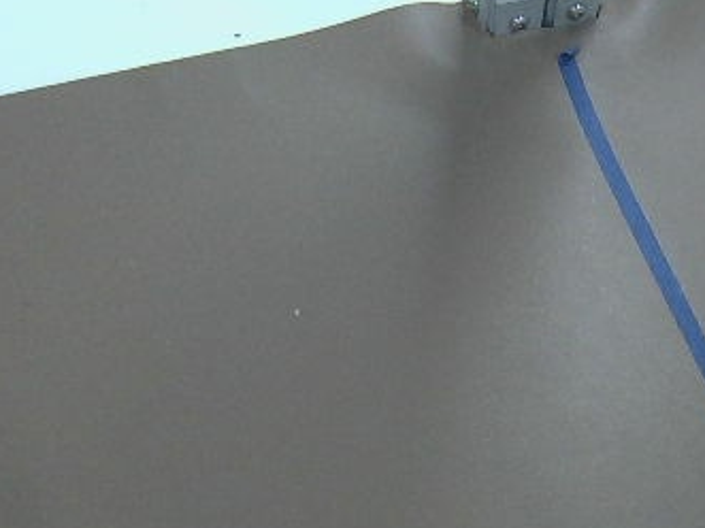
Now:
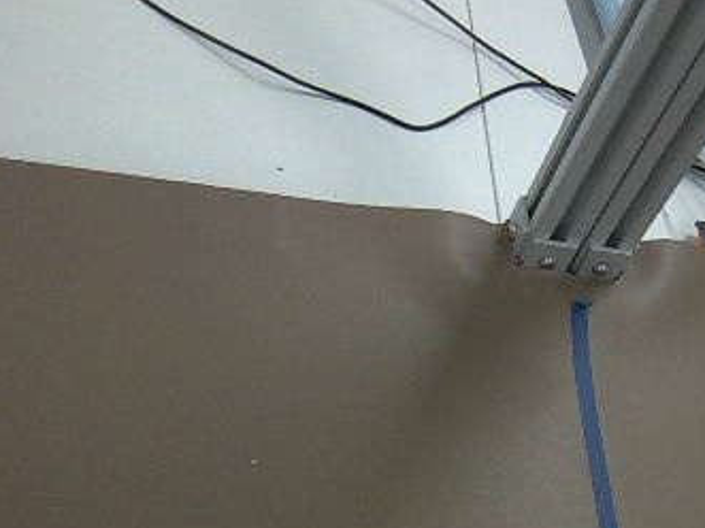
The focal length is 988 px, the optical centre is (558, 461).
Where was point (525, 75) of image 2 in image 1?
out of view
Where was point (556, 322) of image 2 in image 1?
[548, 81]
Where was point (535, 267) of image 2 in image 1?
[508, 32]
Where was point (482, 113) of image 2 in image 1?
out of view
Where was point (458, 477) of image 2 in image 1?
[497, 266]
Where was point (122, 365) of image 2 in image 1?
[145, 260]
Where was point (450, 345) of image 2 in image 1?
[448, 140]
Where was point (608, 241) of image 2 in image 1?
out of view
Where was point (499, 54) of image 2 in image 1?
out of view
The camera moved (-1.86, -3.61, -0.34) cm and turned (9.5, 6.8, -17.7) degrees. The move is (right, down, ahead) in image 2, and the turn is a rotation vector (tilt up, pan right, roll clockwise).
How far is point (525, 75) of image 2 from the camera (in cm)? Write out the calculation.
In image 1: out of view, so can't triangulate
Depth by eye ≈ 78.1 cm
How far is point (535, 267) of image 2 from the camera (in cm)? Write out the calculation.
In image 1: (508, 32)
Lens distortion: small
With the camera's turn undone = (508, 32) rotated by (-9.5, -6.8, 17.7) degrees = (500, 199)
Shift in y = 199 - 267 = -68 px
Pixels from centre = 199 - 461 = -262 px
Depth = (focal length · move down - pixels from centre · move ahead) / shift = (988 · (-3.61) - (-262) · (-0.34)) / (-68) = (-3566.68 - 89.08) / (-68) = -3655.76 / (-68) = 53.8 cm
